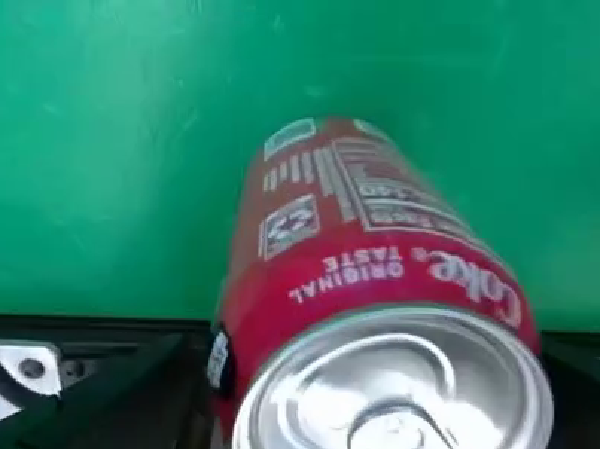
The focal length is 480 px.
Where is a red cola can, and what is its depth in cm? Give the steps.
Position in the image: (378, 379)
Edges: (221, 326), (533, 326)
Span in pixels = 533 - 221 = 312 px
Actual span ~ 5.2 cm
Distance from the camera = focal length * actual span / span in pixels = 480 * 5.2 / 312 = 8.0 cm
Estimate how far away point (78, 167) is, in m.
0.154
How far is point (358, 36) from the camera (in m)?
0.149
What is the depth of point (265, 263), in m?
0.085
